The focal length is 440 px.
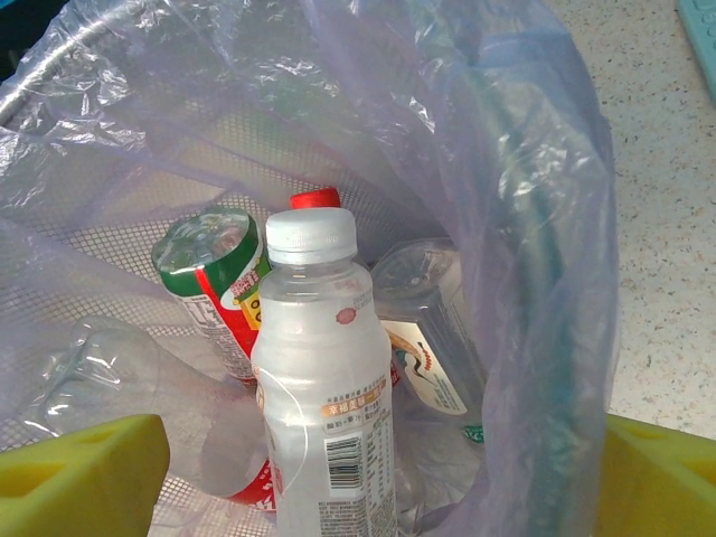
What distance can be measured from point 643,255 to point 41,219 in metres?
0.380

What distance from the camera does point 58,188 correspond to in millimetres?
221

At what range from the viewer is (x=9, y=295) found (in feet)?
0.708

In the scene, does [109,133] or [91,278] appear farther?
[91,278]

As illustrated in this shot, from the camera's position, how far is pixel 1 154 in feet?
0.657

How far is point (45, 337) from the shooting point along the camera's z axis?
22.4cm

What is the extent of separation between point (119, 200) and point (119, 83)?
0.070 metres

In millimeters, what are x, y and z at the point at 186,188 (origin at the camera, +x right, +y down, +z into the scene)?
(-102, -50, 257)

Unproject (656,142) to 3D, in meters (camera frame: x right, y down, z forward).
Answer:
(0.225, -0.099, 0.329)

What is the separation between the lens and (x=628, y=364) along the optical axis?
11.81 inches

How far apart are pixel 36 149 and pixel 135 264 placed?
7.8 centimetres

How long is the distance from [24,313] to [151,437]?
185 mm

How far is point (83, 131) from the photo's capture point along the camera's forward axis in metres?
0.211

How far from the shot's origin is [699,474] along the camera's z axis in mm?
66

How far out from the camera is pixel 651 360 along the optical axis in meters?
0.294

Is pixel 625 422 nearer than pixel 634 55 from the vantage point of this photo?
Yes

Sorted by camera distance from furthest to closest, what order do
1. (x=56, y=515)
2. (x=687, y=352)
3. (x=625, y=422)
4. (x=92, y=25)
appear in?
(x=687, y=352), (x=92, y=25), (x=625, y=422), (x=56, y=515)
